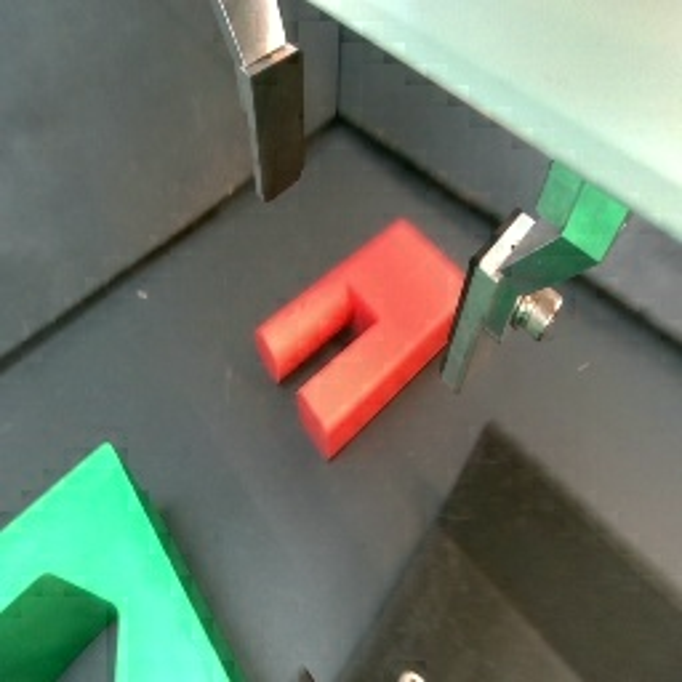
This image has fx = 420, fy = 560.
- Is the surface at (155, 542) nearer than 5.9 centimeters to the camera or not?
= Nope.
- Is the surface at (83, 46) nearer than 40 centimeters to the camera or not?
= Yep.
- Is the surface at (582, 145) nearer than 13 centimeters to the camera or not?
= Yep.
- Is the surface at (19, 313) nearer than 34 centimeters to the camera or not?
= Yep.
